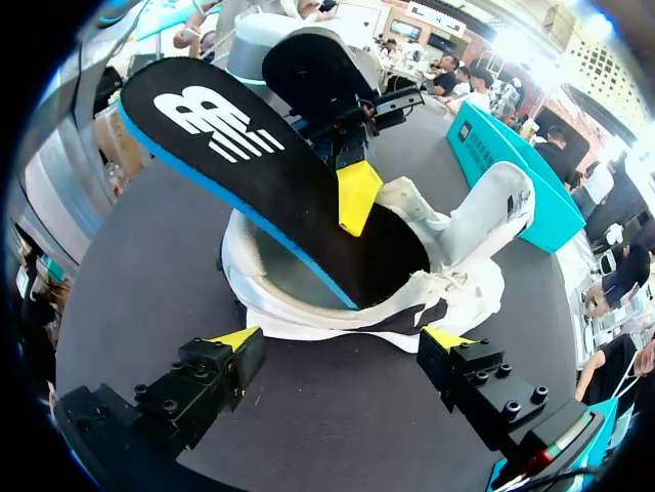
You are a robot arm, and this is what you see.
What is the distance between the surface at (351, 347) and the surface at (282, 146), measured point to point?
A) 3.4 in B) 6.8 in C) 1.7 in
B

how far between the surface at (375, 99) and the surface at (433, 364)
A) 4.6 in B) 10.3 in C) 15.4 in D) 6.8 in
D

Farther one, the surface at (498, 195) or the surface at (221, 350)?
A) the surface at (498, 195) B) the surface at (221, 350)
A

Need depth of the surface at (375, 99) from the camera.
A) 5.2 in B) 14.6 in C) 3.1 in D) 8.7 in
A

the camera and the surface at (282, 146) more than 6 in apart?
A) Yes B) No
B

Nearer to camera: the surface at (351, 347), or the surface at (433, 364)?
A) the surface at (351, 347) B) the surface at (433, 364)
B

